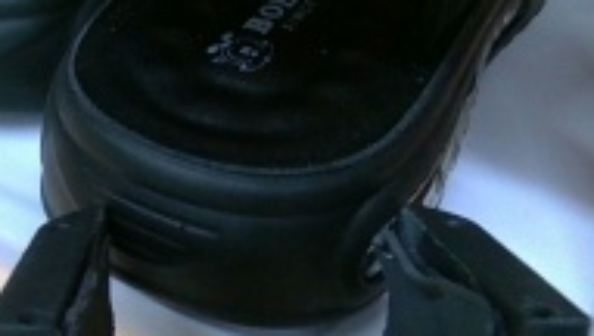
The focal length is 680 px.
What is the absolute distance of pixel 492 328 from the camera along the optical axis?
74 mm

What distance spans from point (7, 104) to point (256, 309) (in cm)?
8.0

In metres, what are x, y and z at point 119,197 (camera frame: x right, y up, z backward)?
(-0.025, -0.004, -0.094)

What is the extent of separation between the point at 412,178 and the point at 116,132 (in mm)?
42

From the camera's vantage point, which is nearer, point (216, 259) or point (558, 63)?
point (216, 259)

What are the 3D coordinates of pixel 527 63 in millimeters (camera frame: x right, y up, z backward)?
(55, 25, -177)

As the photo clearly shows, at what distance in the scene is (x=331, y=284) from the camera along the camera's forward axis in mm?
97

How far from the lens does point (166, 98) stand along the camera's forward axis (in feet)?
0.325

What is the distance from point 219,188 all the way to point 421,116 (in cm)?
3.1

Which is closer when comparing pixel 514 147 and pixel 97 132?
pixel 97 132

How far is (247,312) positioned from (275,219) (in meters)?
0.025

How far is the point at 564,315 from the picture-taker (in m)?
0.073

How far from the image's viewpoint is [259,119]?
97 mm

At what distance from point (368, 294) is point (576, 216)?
61mm

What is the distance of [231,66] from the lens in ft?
0.349

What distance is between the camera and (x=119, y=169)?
0.093 metres

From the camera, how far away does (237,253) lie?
0.092m

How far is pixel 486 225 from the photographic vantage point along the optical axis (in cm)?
14.3

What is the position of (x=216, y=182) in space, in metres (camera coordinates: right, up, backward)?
(-0.011, -0.002, -0.090)

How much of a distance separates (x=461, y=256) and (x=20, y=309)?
0.170ft
